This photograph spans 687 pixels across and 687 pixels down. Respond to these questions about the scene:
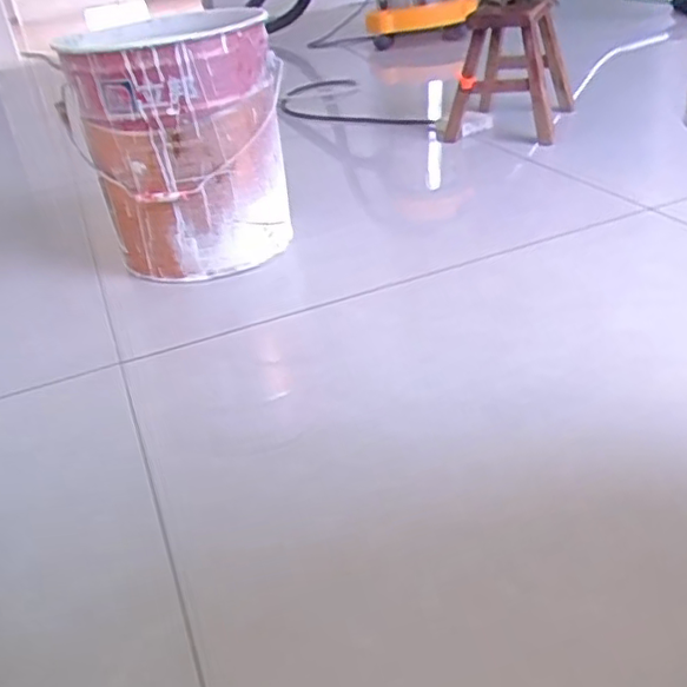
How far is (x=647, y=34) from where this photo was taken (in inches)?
97.29

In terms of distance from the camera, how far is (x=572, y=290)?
0.889m

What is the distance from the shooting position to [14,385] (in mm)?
831

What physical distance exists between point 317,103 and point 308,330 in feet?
3.996

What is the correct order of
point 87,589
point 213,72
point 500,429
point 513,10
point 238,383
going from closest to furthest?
point 87,589
point 500,429
point 238,383
point 213,72
point 513,10

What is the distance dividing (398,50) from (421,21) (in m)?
0.165

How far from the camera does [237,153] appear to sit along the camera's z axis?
954 mm

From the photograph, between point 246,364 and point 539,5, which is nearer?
point 246,364

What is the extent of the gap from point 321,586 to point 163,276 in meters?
0.622

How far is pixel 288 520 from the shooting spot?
599mm

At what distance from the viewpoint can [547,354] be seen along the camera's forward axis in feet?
2.501

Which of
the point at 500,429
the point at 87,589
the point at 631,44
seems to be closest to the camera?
the point at 87,589

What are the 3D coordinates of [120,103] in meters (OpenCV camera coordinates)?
(-0.286, -0.308, 0.889)

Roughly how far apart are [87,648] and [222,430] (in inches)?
10.08

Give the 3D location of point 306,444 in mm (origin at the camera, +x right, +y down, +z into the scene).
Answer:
(-36, 100, 688)

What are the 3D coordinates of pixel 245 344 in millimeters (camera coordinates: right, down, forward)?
(-120, 1, 855)

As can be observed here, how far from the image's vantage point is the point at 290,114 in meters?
1.839

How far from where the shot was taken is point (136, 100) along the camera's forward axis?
89.0 cm

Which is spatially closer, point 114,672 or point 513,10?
point 114,672

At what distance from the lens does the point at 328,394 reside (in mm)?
759

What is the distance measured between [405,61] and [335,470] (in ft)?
7.250

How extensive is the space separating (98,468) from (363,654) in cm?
33.7
